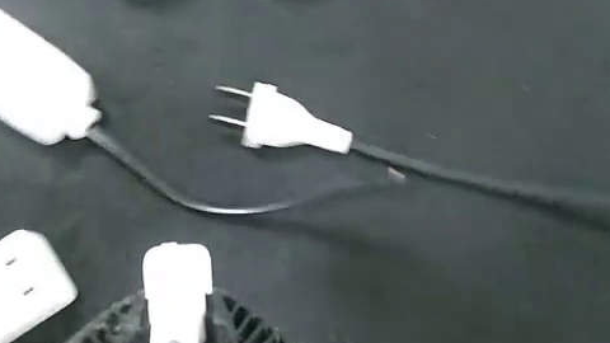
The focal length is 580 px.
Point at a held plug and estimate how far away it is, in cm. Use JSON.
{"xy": [174, 281], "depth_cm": 13.0}
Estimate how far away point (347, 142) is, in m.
0.229
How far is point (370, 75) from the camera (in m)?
0.238
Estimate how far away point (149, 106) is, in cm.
23.3
